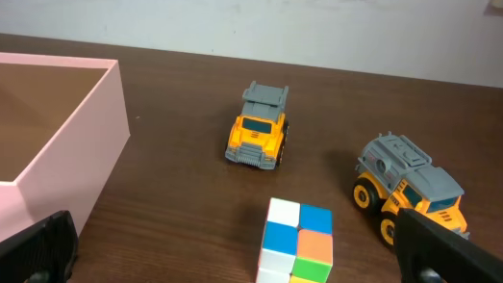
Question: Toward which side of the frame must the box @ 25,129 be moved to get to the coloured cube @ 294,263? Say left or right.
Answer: right

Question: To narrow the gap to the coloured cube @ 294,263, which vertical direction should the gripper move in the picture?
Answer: down

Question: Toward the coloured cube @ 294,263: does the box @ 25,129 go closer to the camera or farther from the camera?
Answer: closer

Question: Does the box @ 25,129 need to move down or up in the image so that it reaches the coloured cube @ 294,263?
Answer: down

